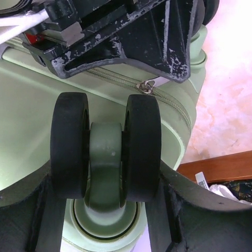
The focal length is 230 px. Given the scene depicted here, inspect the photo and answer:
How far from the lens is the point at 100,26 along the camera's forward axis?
112 millimetres

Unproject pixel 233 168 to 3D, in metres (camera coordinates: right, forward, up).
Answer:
(0.164, 0.362, -0.066)

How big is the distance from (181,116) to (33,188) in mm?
139

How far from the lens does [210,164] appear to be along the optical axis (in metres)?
0.40

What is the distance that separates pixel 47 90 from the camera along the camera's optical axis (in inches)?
7.45

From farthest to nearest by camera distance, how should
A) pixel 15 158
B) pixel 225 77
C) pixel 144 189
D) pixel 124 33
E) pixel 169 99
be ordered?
pixel 225 77, pixel 169 99, pixel 15 158, pixel 124 33, pixel 144 189

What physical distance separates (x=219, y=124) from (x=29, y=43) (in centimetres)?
30.3

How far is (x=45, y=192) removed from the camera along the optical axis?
78mm

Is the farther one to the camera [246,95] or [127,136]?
[246,95]

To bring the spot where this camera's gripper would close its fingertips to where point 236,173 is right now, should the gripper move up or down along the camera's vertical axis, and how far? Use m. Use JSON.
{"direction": "down", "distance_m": 0.051}

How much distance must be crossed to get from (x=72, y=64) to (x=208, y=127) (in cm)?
29.6

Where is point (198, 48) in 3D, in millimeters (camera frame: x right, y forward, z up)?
(73, 238, 79)

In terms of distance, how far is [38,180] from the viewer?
88 millimetres

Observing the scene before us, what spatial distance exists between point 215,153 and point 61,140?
0.36 metres

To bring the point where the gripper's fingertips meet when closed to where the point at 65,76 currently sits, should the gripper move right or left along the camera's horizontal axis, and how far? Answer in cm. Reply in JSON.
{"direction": "left", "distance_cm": 1.8}

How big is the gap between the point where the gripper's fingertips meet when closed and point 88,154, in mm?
42

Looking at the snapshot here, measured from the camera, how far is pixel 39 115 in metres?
0.18

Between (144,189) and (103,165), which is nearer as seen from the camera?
(144,189)

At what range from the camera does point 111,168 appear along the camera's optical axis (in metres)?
0.11

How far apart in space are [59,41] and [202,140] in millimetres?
334

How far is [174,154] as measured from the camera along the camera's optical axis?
17.4 centimetres

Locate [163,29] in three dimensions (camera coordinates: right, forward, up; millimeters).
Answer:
(23, 142, 60)

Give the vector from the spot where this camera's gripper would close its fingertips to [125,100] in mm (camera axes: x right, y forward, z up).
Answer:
(13, 33, 40)

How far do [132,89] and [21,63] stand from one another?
10.9cm

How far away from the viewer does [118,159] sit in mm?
107

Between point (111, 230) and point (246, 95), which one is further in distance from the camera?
point (246, 95)

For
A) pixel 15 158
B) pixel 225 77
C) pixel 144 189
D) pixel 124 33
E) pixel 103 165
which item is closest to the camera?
pixel 144 189
